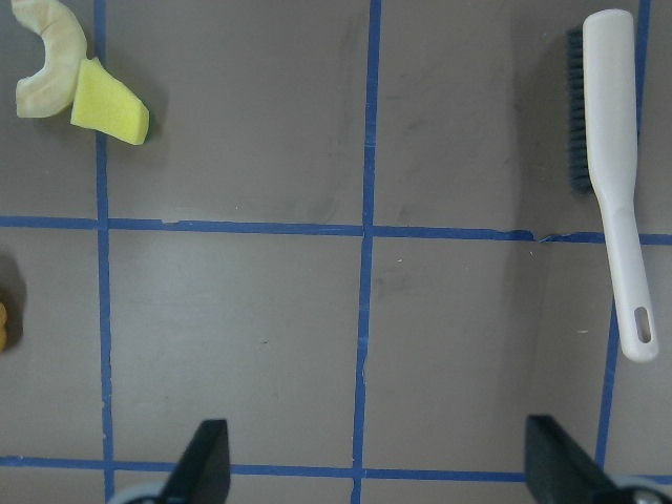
Seen from the wrist camera, the brush handle at (637, 333) is offset from the fingertips by 218 millimeters right.
The approach depth from the fingertips to the brush handle at (637, 333) is about 210 millimeters.
